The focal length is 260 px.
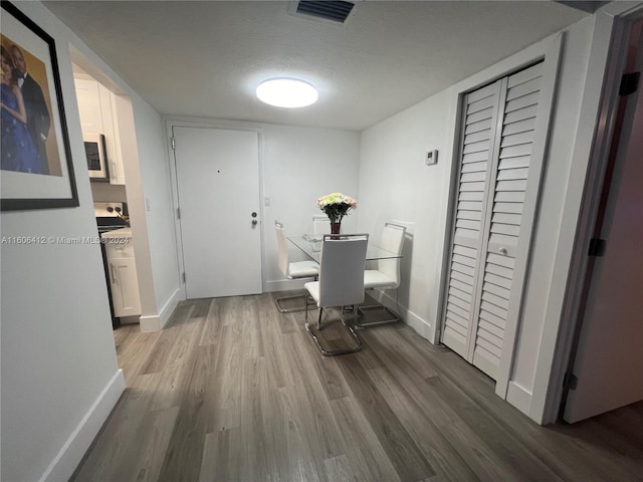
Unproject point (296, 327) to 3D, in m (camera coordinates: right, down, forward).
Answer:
(-0.23, 0.83, 2.46)

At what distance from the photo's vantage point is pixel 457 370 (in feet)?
6.15

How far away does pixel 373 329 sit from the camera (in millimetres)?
2441

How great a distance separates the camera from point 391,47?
1417mm

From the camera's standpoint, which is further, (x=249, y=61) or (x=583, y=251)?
(x=249, y=61)

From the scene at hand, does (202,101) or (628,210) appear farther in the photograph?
(202,101)

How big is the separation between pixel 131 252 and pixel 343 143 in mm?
2583

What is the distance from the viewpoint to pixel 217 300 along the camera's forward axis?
3064mm

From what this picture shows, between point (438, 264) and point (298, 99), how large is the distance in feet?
5.50

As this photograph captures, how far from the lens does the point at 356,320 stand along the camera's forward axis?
8.19ft

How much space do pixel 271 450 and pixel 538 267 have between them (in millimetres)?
1674

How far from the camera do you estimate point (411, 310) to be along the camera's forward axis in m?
2.49

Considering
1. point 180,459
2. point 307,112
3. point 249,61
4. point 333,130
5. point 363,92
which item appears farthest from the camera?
point 333,130

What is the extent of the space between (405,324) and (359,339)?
0.57m

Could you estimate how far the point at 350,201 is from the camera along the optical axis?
2412 mm

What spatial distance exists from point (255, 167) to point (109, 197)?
4.87 feet

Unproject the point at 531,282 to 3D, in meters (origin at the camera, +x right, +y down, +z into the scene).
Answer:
(1.16, 0.23, 1.42)

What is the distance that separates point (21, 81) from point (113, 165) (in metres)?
1.43

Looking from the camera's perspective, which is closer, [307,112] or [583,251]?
[583,251]

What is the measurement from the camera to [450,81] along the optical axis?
1847 millimetres

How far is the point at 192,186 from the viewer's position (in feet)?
9.38

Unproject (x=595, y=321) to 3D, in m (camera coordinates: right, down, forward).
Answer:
(1.41, 0.42, 1.33)

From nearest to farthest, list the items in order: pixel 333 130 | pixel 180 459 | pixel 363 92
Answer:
pixel 180 459 → pixel 363 92 → pixel 333 130
